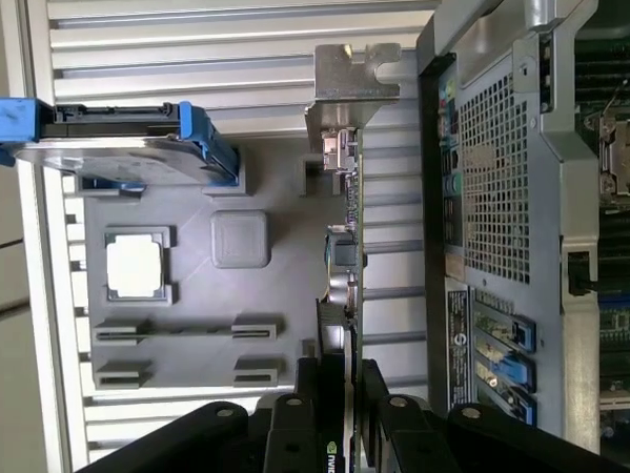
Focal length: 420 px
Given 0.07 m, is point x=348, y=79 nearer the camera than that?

Nope.

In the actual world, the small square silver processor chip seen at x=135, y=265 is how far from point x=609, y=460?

0.314 m.

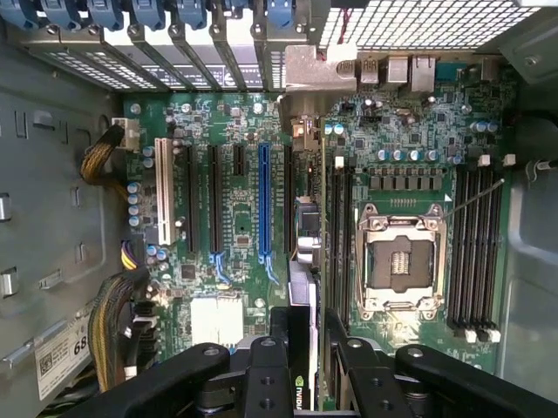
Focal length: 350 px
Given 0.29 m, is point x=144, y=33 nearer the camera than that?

Yep.

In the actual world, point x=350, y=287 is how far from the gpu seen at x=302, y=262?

0.145 m.

